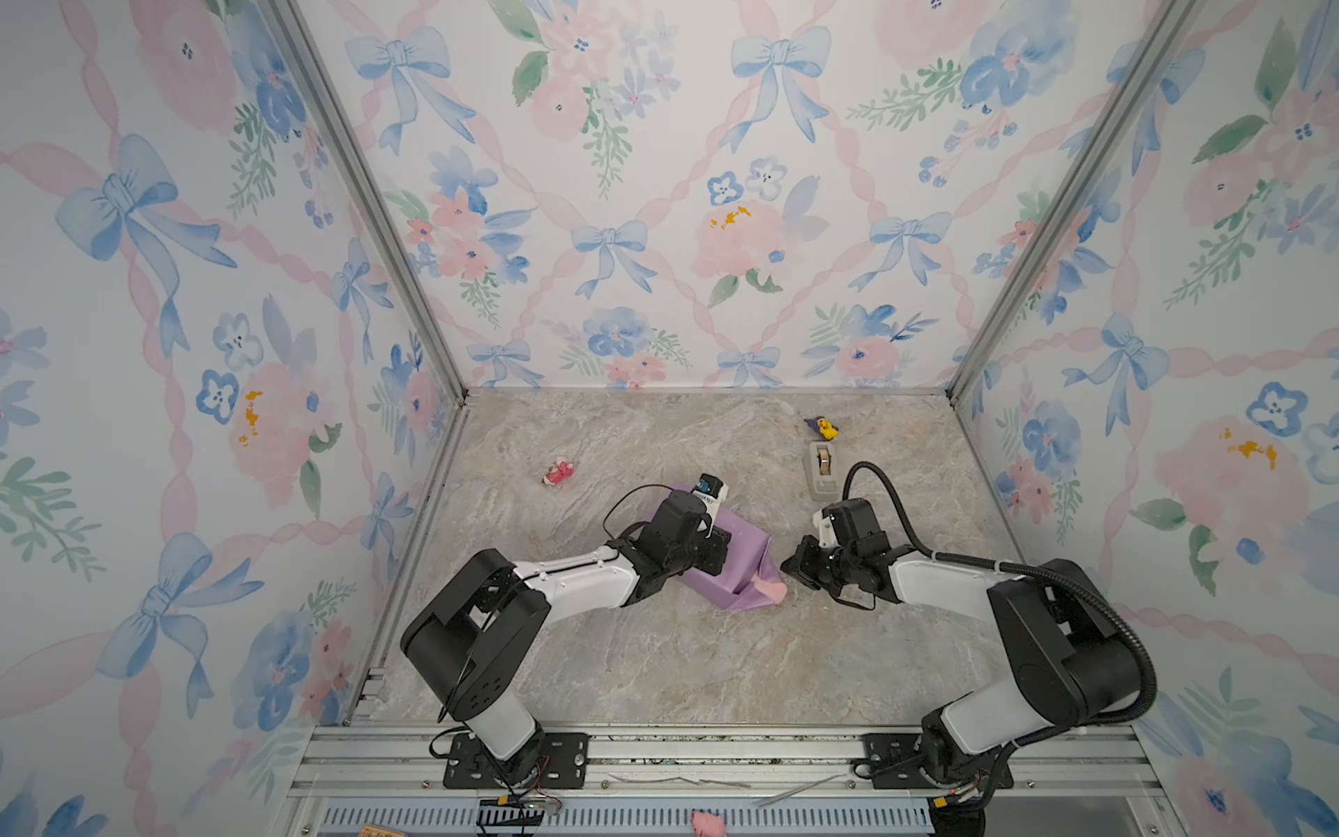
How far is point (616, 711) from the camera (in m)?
0.805
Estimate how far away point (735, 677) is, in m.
0.836
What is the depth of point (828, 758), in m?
0.770
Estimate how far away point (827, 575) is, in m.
0.825
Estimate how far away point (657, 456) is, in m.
1.126
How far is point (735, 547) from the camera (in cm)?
90.3
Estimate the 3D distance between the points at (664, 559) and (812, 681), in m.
0.349
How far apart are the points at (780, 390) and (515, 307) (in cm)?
64.5
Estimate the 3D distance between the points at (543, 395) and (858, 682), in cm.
89.0
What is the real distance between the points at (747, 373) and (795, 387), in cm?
13.0
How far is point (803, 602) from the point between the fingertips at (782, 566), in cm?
7.2
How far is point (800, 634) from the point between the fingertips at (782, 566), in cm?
12.0
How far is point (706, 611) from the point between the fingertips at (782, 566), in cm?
16.3
